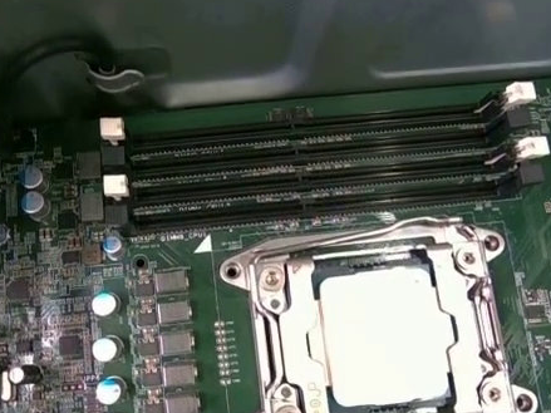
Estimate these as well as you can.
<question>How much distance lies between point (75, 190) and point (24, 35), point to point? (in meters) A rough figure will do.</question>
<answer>0.06 m</answer>
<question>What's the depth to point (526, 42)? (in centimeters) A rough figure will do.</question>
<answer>19 cm</answer>
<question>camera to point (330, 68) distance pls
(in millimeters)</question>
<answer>183 mm</answer>
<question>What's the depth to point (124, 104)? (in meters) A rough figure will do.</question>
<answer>0.18 m</answer>
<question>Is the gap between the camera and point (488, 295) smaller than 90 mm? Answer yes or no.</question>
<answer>No</answer>
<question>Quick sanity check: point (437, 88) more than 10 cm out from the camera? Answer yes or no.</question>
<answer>Yes</answer>
